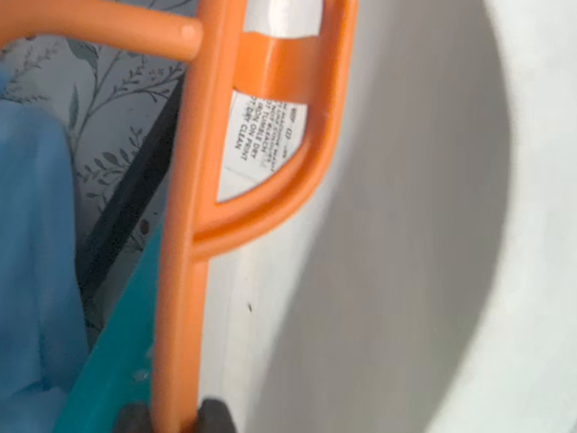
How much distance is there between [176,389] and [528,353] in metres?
0.063

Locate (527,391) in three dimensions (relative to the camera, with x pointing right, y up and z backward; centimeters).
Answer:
(3.9, -2.7, -10.9)

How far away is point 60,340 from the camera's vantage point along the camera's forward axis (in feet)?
0.855

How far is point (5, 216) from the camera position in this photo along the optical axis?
9.52 inches

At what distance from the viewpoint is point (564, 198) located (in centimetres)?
10.5

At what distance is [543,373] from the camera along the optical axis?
109 millimetres

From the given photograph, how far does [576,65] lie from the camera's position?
0.331ft

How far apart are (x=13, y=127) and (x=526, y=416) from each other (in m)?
0.246

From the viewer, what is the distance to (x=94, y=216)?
0.984 ft

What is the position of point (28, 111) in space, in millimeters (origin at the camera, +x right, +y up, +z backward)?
(-149, 55, -285)

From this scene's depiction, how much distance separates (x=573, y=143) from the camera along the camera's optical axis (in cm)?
10.3

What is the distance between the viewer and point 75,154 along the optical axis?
0.990ft

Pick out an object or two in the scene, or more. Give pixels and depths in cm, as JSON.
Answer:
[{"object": "collar", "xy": [539, 59], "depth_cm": 9.9}]
